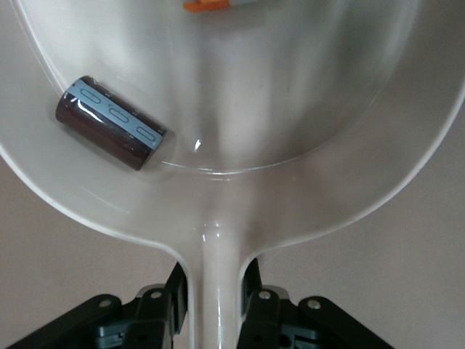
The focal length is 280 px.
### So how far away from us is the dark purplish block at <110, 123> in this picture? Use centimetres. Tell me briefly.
It's 15.7cm away.

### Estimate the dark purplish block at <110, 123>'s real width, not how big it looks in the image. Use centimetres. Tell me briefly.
3.0cm wide.

